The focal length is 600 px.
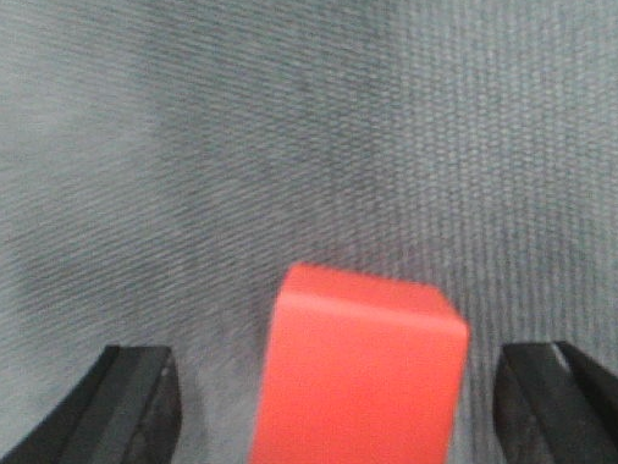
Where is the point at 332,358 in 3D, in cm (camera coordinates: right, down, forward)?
(0.4, 2.1, 10.0)

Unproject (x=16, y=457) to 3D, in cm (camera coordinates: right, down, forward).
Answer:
(-3.8, 2.9, 8.1)

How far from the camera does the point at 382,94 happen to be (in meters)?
0.138

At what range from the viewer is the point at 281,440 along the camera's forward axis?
0.103m

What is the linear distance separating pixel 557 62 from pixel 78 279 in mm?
118

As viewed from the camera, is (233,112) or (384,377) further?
(233,112)

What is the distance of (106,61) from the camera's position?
139mm

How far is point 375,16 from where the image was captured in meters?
0.138

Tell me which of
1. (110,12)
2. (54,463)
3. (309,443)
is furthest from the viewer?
(110,12)

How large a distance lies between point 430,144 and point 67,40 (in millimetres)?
84

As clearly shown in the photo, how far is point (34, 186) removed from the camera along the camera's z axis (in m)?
0.139

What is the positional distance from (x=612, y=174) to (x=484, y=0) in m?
0.048

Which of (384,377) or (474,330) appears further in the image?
(474,330)

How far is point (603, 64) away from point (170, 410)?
11.6 cm

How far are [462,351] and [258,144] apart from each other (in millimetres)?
69

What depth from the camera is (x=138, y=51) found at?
0.448 ft

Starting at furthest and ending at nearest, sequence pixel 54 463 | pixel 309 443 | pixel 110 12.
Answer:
1. pixel 110 12
2. pixel 309 443
3. pixel 54 463

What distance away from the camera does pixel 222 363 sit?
0.442 feet

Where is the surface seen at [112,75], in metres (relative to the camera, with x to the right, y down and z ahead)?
(-0.045, -0.036, 0.139)

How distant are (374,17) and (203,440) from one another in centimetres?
10.2

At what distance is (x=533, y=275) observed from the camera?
0.137 meters

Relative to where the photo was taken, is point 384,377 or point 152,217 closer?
point 384,377

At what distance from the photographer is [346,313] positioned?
0.102 meters
